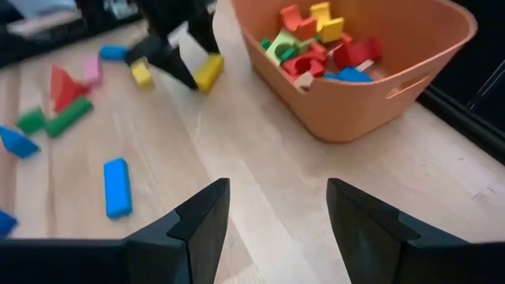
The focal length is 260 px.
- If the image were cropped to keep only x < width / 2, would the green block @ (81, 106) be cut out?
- no
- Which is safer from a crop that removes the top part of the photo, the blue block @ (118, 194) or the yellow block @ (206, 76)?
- the blue block
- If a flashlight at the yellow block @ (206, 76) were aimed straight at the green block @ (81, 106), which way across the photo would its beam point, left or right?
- left
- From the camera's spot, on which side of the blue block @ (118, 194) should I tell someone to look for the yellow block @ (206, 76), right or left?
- right
